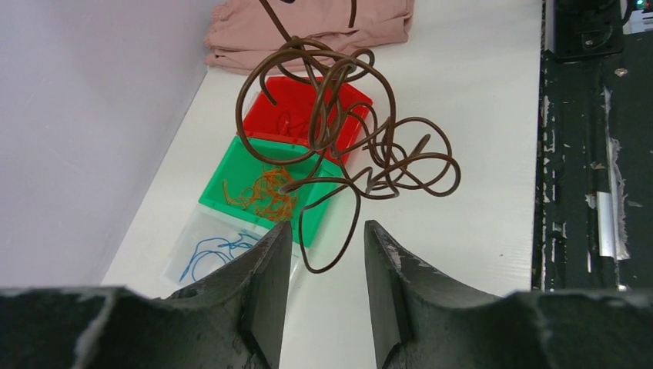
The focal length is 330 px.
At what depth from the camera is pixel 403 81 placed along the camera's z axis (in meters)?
0.533

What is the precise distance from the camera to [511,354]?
3.4 cm

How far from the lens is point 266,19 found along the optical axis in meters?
0.744

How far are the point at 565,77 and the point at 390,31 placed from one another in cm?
27.8

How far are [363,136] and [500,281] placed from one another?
27.3 cm

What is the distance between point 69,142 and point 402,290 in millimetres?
727

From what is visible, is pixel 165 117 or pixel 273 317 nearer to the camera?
pixel 273 317

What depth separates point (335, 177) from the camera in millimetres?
466

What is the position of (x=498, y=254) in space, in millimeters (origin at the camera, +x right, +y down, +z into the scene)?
(183, 76, 363)

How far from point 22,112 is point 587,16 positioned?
2.807 ft

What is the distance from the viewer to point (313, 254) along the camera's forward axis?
1.512ft

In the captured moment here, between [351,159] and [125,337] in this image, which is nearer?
[125,337]

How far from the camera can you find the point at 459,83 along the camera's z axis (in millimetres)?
485

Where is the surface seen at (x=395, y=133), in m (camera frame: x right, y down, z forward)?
(0.094, -0.078, 0.493)

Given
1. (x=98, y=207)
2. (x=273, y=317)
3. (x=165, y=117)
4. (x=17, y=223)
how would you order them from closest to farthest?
(x=273, y=317) → (x=17, y=223) → (x=98, y=207) → (x=165, y=117)

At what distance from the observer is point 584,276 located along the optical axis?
1.055 feet

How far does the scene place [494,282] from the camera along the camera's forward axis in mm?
353
